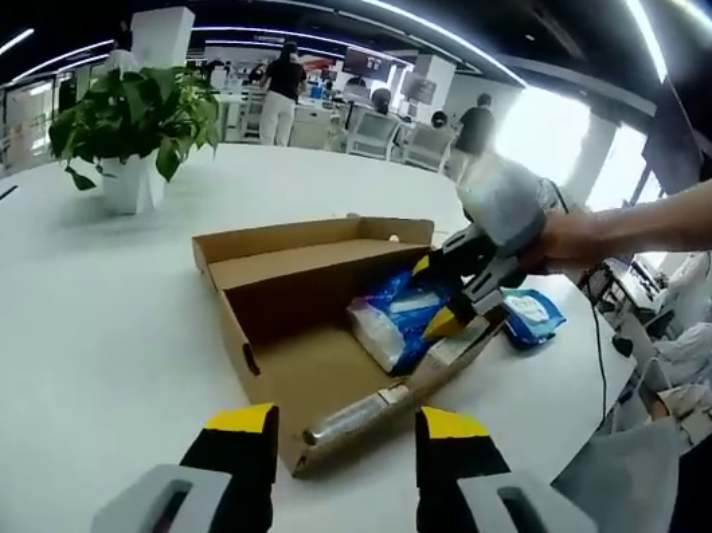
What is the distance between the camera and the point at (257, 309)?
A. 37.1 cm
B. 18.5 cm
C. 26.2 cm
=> C
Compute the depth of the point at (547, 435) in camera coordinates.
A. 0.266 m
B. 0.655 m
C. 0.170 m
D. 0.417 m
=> A
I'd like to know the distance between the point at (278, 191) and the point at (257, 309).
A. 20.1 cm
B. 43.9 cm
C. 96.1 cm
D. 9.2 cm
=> B
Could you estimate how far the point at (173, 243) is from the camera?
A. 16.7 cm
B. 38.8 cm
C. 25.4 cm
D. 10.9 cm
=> B
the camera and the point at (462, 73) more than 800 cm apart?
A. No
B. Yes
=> A
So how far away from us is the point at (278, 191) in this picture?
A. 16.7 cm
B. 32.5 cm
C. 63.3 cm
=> C
